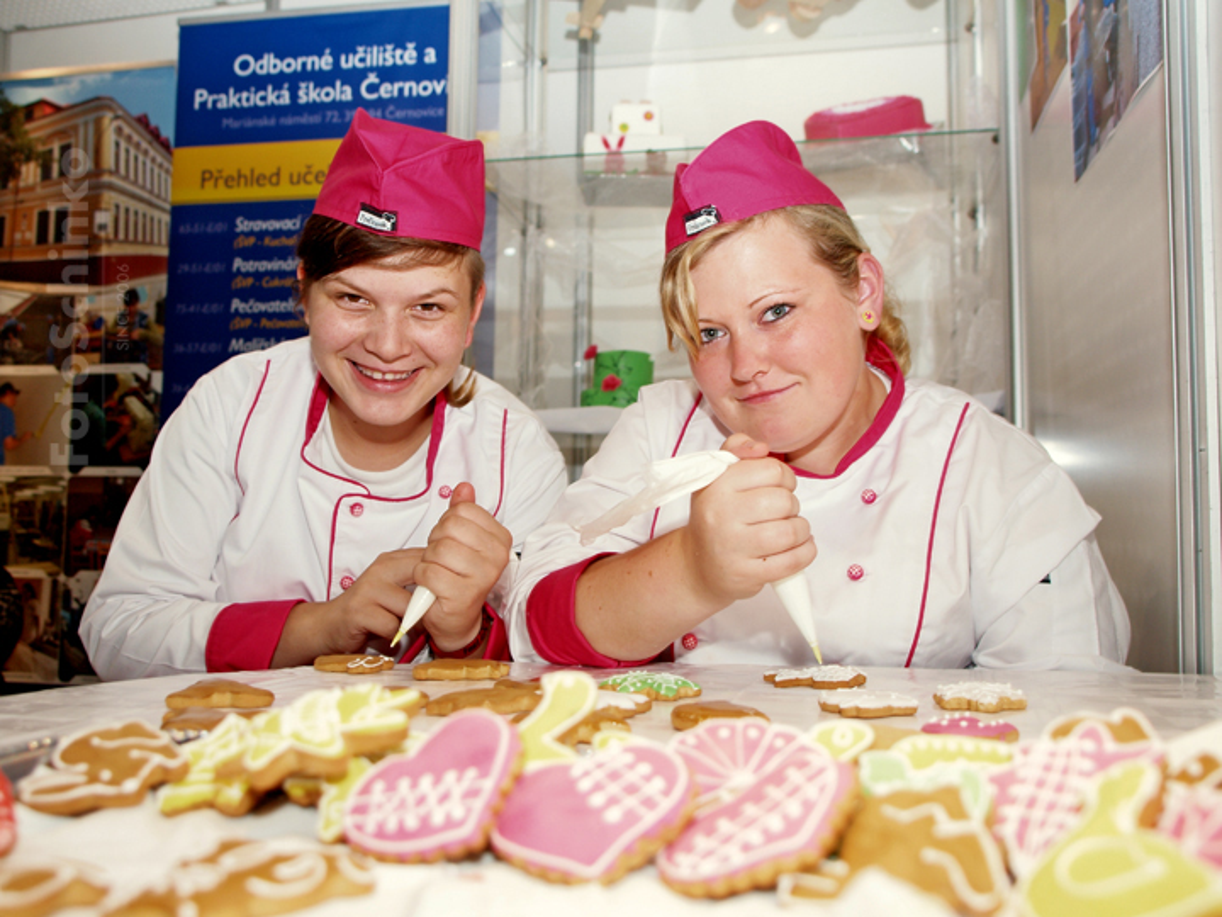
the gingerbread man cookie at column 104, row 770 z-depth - 64.3 cm.
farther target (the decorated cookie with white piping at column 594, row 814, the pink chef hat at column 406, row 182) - The pink chef hat.
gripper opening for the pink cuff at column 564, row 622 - 11.3 cm.
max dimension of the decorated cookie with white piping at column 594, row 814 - 10.5 cm.
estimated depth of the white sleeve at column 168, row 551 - 130.1 cm.
